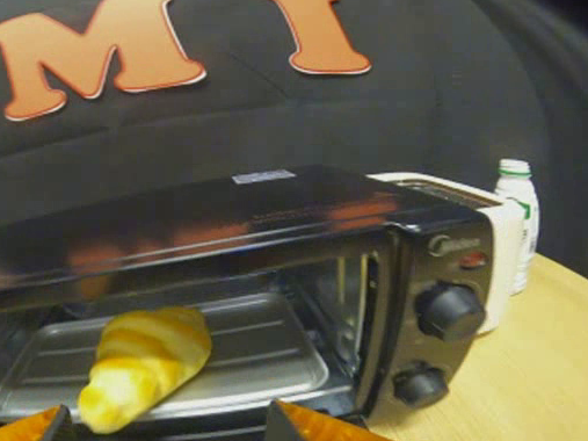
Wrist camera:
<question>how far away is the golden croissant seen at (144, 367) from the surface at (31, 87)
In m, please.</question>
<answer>0.679 m</answer>
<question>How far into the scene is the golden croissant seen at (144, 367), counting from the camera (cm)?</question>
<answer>About 18.8 cm.</answer>
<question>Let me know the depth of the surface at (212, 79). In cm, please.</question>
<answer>It's about 66.3 cm away.</answer>
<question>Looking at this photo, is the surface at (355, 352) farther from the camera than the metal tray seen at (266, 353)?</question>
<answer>no</answer>
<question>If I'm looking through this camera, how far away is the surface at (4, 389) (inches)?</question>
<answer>Approximately 7.6 in.</answer>
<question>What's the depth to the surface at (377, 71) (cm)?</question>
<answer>Close to 74.3 cm.</answer>
